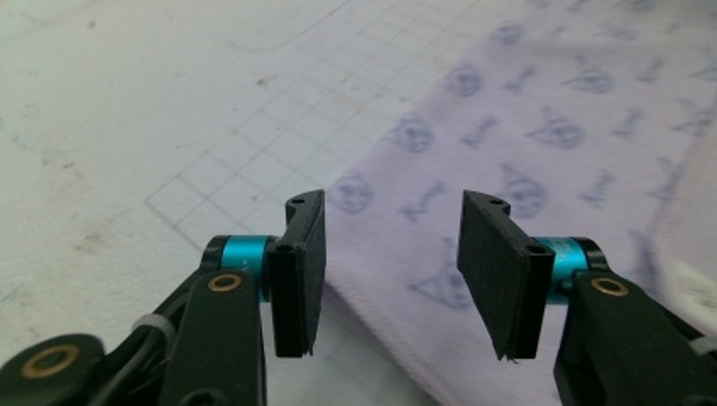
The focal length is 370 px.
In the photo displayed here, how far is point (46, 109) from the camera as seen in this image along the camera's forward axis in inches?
8.60

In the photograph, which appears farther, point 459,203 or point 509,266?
point 459,203

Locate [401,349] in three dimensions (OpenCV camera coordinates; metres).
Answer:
(0.016, 0.056, 0.140)

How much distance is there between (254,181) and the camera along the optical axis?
0.186 m

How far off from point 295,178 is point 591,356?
0.150m

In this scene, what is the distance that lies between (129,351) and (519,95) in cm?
22.8

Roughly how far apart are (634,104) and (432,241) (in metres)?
0.158

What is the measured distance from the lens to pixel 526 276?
0.071 meters

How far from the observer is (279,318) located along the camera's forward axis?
7.6 cm

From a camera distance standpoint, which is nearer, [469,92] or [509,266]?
[509,266]

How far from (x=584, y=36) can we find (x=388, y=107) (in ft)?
0.515

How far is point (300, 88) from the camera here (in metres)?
0.225

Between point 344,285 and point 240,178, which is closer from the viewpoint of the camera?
point 344,285

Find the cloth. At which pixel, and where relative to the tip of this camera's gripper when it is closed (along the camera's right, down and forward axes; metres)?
(523, 127), offset (0.083, -0.050, 0.092)

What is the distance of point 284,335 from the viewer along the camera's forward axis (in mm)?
76

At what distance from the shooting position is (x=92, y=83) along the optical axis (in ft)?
0.758

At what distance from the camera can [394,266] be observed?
0.159m

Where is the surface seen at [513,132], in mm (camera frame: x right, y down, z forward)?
(86, -39, 203)
